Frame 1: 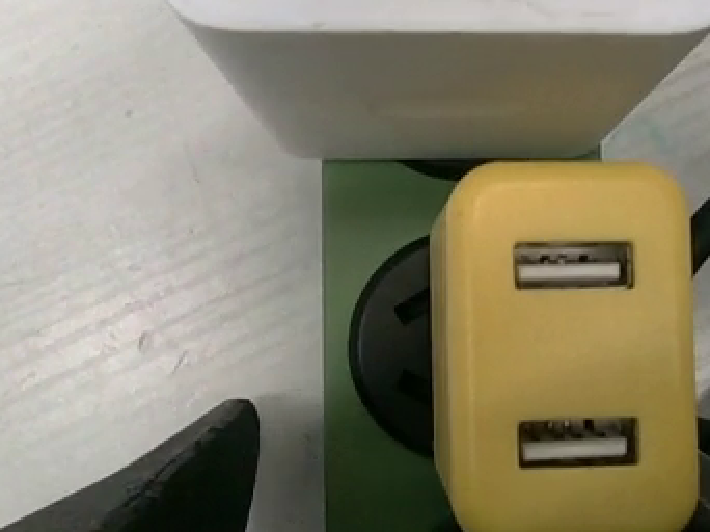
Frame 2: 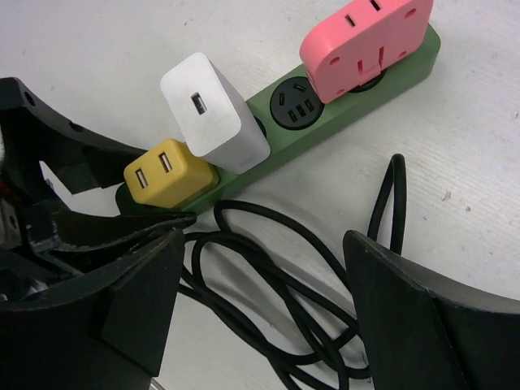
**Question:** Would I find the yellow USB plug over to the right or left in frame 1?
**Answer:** right

